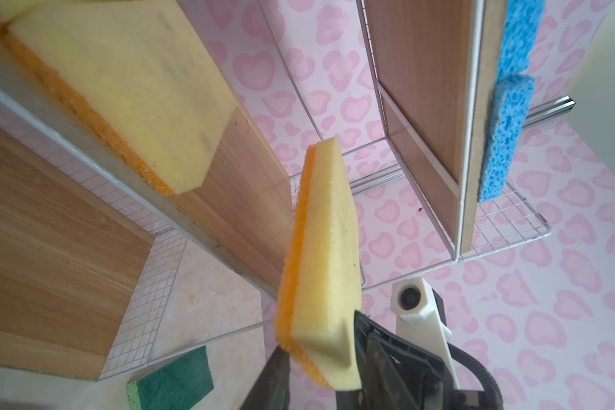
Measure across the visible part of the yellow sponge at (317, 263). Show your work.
Actual size ≈ 12.1 cm
Edges: (317, 383), (318, 143)
Apparent size = √((318 − 317)² + (383 − 143)²) = 240 px
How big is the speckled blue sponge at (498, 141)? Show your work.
Actual size ≈ 7.3 cm
Edges: (480, 202), (518, 75)
Apparent size = √((518 − 480)² + (202 − 75)²) = 133 px
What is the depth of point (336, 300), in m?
0.090
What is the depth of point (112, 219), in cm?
33.8
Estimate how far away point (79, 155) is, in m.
0.102
